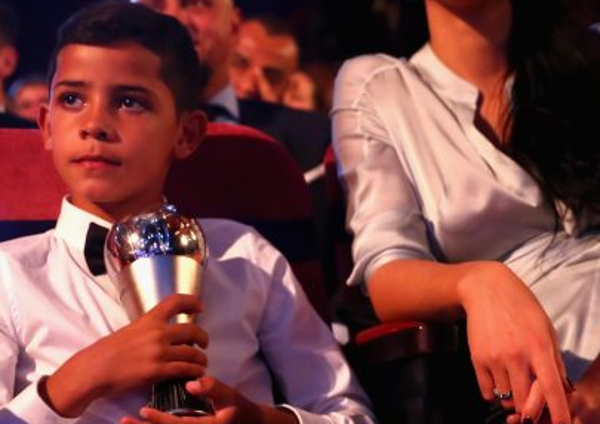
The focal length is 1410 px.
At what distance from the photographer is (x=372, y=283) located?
2.08 meters

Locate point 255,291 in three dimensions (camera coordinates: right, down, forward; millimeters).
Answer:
(-65, 116, 2055)

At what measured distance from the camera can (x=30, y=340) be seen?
1916 mm

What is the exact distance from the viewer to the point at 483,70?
2394 millimetres

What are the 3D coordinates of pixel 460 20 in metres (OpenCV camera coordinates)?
(0.27, -0.33, 2.39)

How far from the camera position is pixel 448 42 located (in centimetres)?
240

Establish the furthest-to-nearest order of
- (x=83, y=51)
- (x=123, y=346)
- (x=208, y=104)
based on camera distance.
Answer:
(x=208, y=104)
(x=83, y=51)
(x=123, y=346)

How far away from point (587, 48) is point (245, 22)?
124 inches

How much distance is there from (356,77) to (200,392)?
0.82 meters

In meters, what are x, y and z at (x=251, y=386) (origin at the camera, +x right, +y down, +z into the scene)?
(-0.07, 0.25, 2.01)

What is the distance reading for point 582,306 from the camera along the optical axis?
2109mm

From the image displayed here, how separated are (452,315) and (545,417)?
260 millimetres

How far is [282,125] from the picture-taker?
3.93 meters

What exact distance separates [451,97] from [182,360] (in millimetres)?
818

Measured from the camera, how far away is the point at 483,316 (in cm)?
184

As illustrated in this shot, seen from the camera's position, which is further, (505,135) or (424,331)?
(505,135)

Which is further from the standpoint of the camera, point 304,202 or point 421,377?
point 304,202

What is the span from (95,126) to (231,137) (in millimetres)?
396

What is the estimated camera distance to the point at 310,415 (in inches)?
74.5

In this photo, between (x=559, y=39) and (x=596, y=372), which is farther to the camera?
(x=559, y=39)

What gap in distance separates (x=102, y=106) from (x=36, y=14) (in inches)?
284

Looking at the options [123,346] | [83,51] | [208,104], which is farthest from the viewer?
[208,104]

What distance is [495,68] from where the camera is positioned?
7.88ft
